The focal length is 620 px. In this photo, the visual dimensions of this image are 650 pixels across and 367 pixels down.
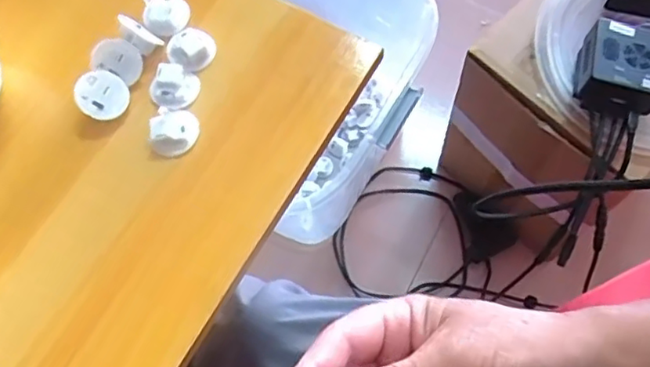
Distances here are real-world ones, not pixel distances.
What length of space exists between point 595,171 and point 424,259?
336 mm

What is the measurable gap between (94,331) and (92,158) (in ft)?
0.377

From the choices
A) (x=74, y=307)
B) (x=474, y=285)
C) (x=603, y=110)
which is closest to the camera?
(x=74, y=307)

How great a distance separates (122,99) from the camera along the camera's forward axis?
43.5 centimetres

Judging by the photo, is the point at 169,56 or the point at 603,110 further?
the point at 603,110

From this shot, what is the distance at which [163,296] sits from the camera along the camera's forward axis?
41.1cm

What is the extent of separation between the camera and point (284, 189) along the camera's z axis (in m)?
0.424

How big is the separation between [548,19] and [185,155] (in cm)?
42.4

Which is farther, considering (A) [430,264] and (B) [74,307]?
(A) [430,264]

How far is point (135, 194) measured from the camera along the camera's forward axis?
1.408 ft

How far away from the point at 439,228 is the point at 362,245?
0.114m

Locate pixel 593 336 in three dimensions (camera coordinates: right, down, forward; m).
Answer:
(0.129, 0.073, 0.283)

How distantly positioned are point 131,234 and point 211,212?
0.175 ft

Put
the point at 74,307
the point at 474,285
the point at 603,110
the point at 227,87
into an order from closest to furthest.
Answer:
the point at 74,307 < the point at 227,87 < the point at 603,110 < the point at 474,285

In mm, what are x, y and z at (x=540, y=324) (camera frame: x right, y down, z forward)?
(103, 67, 283)

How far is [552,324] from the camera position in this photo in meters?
0.285

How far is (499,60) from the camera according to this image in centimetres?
64.0

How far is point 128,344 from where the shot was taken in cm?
39.8

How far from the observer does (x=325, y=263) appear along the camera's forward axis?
2.934ft

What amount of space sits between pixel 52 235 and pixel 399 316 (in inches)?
9.65

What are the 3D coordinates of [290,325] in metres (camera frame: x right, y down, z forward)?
(-0.025, 0.106, 0.466)

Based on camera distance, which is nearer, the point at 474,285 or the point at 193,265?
the point at 193,265

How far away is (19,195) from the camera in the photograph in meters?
0.427
